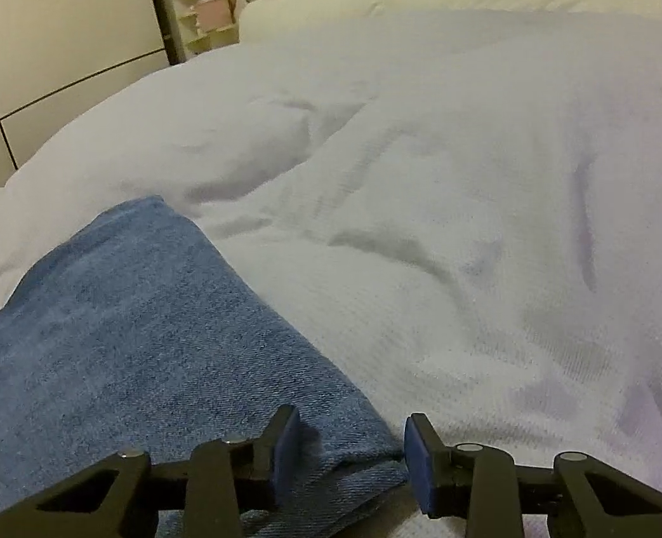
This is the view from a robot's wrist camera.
the surface at x=316, y=13 distance from viewpoint = 0.993m
the surface at x=454, y=13 distance from viewpoint = 0.620m
the surface at x=270, y=195 distance from viewpoint = 0.393m
the surface at x=64, y=15 distance from viewpoint = 1.652m
